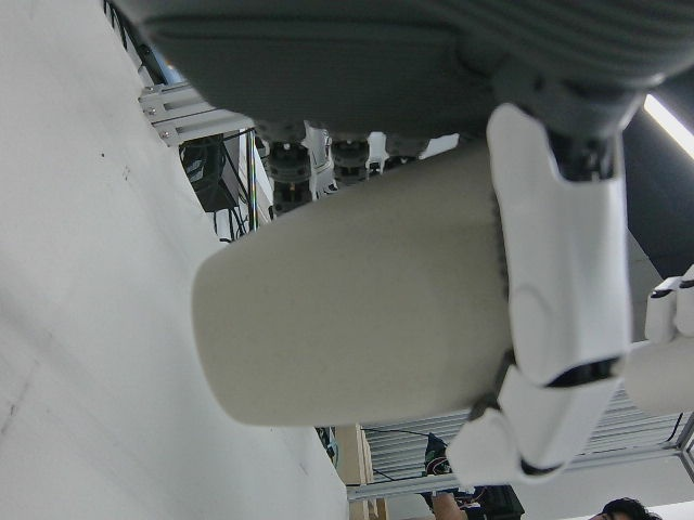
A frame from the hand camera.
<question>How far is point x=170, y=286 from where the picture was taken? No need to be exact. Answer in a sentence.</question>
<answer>The camera is separated from point x=170, y=286 by 57 centimeters.</answer>
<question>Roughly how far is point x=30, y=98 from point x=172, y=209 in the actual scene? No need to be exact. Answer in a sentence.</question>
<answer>Measured point to point, point x=30, y=98 and point x=172, y=209 are 23 centimeters apart.</answer>
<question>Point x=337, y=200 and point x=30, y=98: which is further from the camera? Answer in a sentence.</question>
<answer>Of point x=337, y=200 and point x=30, y=98, the one with the larger depth is point x=30, y=98.</answer>
